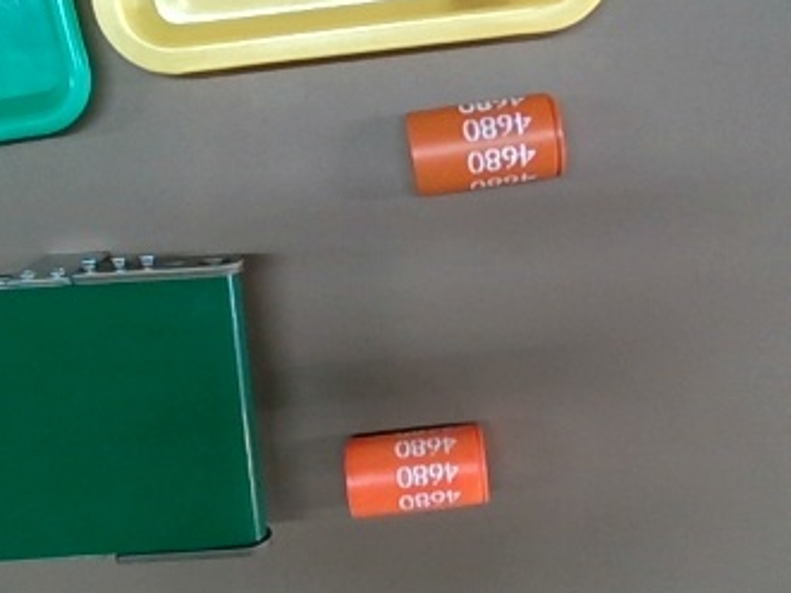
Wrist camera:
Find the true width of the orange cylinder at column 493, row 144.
About 4.5 centimeters, judging by the image.
